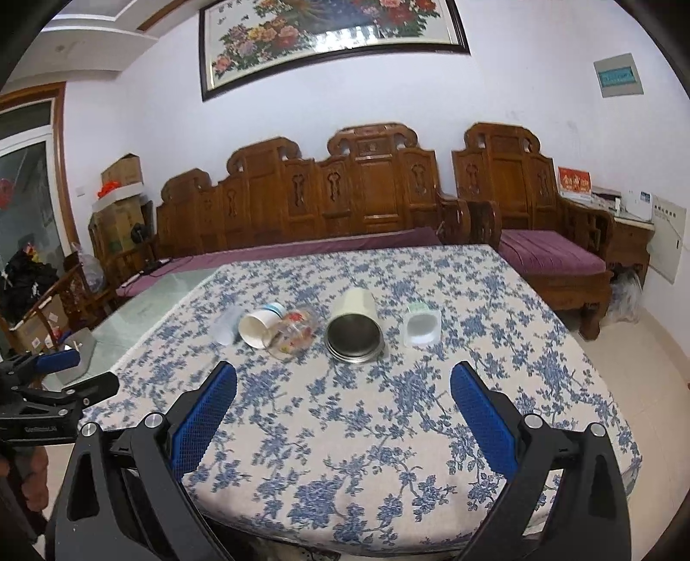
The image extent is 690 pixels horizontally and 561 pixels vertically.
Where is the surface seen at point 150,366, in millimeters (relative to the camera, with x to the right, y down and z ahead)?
(-415, 162, 442)

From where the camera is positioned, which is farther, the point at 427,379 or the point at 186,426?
the point at 427,379

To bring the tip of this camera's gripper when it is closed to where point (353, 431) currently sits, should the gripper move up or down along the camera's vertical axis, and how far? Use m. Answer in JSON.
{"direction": "down", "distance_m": 0.137}

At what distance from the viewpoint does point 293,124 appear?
139.8cm

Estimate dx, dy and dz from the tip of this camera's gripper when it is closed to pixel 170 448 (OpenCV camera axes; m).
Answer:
(-0.054, 0.012, -0.071)

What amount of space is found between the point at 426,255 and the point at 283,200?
3.542ft

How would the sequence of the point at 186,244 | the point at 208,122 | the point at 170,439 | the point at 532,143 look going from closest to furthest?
the point at 170,439 → the point at 532,143 → the point at 208,122 → the point at 186,244

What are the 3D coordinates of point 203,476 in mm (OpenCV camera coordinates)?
(-175, 231, 237)

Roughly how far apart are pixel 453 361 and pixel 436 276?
31.1 centimetres

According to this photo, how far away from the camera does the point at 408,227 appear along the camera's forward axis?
143.9 centimetres

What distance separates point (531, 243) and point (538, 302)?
75.3cm

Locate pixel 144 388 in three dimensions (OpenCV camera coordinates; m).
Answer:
(-0.385, 0.189, 0.381)

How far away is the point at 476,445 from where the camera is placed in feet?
0.80

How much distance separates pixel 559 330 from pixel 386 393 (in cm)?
35.6

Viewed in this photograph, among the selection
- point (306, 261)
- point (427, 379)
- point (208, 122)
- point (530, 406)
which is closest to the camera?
point (530, 406)

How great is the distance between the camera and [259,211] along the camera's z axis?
1.59 metres

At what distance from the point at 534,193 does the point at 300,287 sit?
1.48 metres

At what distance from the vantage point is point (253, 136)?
1.46 meters

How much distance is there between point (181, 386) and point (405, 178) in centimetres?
142.4

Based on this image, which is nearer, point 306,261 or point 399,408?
point 399,408

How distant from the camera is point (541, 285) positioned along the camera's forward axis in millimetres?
817

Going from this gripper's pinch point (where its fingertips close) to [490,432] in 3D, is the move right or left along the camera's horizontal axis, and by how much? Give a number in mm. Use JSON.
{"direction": "right", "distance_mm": 51}

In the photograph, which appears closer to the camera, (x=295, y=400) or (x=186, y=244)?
(x=295, y=400)

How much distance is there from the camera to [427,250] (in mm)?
826

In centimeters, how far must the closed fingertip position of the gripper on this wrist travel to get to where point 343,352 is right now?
29.5

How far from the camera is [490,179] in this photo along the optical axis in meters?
1.27

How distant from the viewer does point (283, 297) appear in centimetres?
65.8
